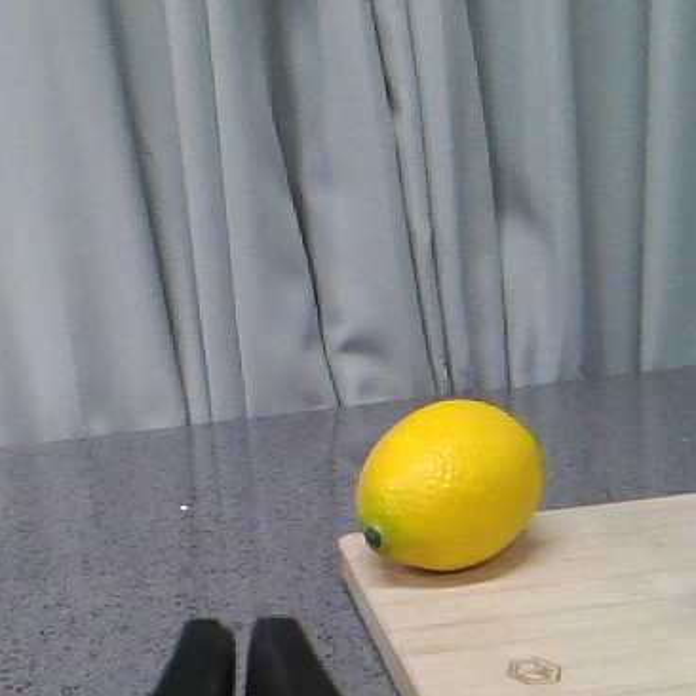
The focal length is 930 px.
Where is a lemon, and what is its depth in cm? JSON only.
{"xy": [451, 485], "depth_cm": 35.9}
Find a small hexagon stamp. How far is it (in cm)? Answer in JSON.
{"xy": [531, 670], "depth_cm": 30.8}
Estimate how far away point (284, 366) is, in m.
0.75
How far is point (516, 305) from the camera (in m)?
0.77
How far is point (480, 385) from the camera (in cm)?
78.2
